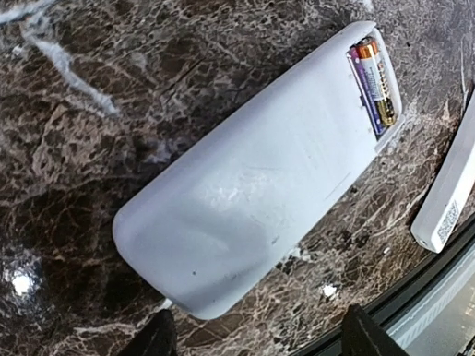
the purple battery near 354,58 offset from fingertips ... 1.4 in to the right, 3.0 in up, 2.1 in forward
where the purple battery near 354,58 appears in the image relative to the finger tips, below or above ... above
